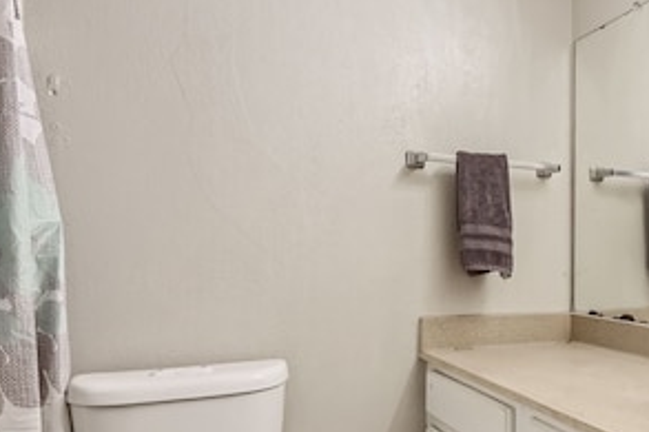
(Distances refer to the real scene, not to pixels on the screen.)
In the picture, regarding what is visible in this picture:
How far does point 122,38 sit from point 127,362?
79 centimetres

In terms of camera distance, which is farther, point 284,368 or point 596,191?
point 596,191

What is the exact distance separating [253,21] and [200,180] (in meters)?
0.45

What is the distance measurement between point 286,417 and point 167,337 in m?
0.38

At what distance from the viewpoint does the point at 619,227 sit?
164 centimetres

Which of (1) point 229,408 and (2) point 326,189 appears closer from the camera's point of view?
(1) point 229,408

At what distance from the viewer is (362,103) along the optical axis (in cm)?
166

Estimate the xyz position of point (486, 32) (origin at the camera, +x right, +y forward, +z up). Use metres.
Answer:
(0.52, 1.77, 0.58)

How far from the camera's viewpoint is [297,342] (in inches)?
63.3

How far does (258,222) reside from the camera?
1604mm

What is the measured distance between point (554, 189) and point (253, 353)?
106 centimetres

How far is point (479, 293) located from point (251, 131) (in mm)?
814

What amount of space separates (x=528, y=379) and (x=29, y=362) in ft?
3.45

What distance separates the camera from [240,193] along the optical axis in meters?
1.60

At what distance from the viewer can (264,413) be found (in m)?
1.41

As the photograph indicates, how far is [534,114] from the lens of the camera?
1.80m

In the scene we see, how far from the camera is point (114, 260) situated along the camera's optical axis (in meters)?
1.54

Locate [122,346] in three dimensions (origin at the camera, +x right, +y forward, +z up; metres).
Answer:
(-0.46, 1.52, -0.32)

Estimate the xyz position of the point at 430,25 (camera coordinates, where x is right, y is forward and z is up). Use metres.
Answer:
(0.33, 1.72, 0.57)

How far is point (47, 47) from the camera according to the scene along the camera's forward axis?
1.54m
